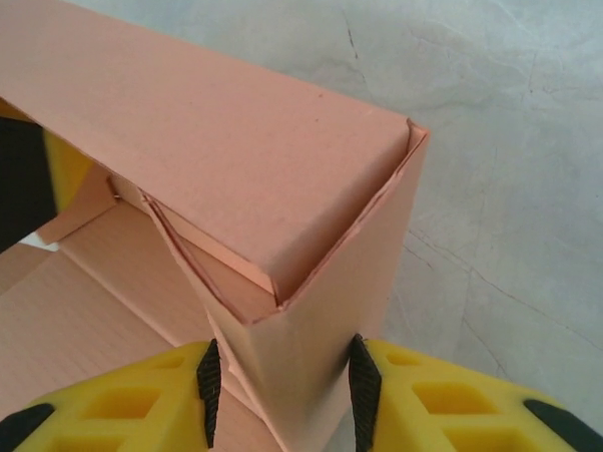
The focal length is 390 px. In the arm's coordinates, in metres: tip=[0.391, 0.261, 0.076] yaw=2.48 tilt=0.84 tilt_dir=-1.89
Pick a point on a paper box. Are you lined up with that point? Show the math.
Paper box: pixel (274, 181)
Spot straight below the gripper: (343, 354)
Offset right in the picture ≈ 0.015 m, after correcting for the viewing angle (in raw pixels, the point is left of the landing spot)
Offset up in the picture ≈ 0.027 m
Picture right, in the arm's axes = (cos(yaw), sin(yaw)) = (cos(2.48), sin(2.48)) = (-0.789, 0.614)
Picture up, in the arm's axes = (-sin(yaw), cos(yaw)) = (-0.614, -0.789)
Move = offset right · picture right + offset up · picture up = 0.015 · (-0.789, 0.614) + 0.027 · (-0.614, -0.789) = (-0.028, -0.012) m
Goal = tip + move = (0.391, 0.261) + (-0.028, -0.012) = (0.363, 0.249) m
Length of the move = √((-0.028)² + (-0.012)²) = 0.030 m
Lined up (within 0.02 m)? 0.030 ≥ 0.02, so no
